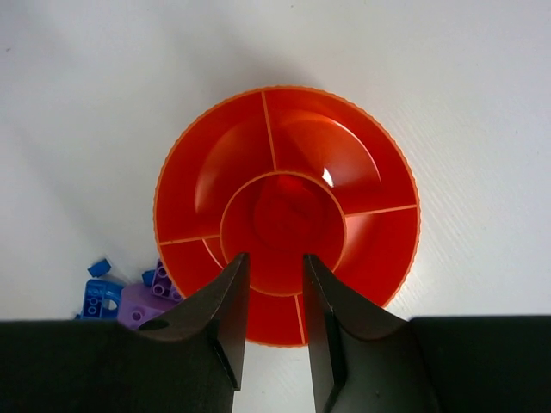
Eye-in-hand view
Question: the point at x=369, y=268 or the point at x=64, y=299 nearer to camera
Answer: point at x=369, y=268

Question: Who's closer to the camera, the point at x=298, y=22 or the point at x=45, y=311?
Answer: point at x=298, y=22

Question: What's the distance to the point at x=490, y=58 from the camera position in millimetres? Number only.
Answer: 254

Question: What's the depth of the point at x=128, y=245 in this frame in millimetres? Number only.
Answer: 293

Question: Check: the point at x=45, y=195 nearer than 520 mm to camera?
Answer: Yes.

